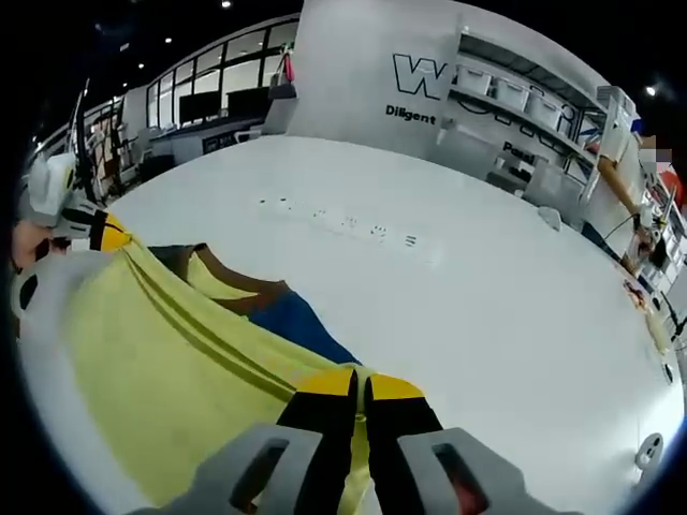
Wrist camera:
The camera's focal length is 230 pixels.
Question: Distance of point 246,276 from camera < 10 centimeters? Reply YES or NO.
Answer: NO.

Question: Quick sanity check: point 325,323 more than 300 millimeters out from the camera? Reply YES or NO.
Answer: NO.

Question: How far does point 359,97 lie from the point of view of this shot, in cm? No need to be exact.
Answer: 192 centimeters.

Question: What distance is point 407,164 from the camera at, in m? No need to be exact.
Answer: 0.61 meters.

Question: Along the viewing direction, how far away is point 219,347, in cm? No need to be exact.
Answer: 13 centimeters.

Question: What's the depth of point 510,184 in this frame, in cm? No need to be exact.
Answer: 138 centimeters.

